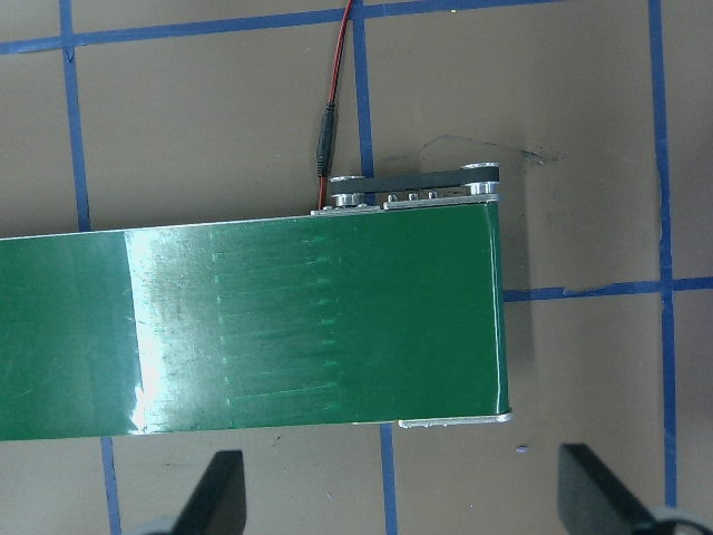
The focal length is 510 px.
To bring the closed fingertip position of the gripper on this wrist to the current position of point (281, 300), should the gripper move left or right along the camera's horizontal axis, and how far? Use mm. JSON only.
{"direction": "left", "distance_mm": 69}

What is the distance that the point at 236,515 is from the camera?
0.135 m

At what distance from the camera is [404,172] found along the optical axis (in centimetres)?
42.2

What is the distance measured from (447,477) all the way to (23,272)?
1.211 feet

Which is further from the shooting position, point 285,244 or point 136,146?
point 136,146

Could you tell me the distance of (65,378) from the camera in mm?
375

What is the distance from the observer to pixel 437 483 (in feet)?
1.439

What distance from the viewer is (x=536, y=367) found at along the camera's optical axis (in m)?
0.429

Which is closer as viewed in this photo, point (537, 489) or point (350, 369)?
point (350, 369)

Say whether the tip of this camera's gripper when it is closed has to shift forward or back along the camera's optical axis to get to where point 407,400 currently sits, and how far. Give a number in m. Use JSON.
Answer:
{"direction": "forward", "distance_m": 0.206}

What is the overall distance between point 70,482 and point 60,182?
26.2cm

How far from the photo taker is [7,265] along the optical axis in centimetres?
37.2

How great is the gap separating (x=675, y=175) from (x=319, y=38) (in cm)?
30.9

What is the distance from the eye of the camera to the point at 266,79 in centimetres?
42.2

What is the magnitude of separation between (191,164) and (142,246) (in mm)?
94

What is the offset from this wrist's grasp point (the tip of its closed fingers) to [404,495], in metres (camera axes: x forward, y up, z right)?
(0.280, -0.138, 0.025)

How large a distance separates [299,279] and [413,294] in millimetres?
82

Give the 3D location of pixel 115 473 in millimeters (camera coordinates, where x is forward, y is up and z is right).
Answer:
(449, -183, -217)

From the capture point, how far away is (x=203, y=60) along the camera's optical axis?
423 mm

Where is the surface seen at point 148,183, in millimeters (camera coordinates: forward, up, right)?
(432, 68, -180)

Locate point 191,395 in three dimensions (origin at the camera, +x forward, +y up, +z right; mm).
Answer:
(372, -95, -125)

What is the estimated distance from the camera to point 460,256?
361 millimetres

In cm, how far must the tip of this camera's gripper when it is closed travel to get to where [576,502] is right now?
5.2

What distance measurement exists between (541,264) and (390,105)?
0.180 meters

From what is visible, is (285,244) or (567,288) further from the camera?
(567,288)
